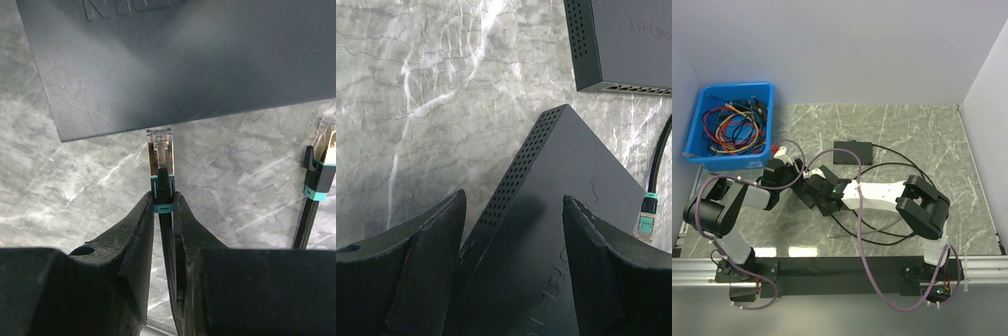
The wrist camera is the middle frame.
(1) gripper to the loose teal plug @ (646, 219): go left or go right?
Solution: right
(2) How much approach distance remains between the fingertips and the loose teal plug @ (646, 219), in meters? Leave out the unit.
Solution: 0.030
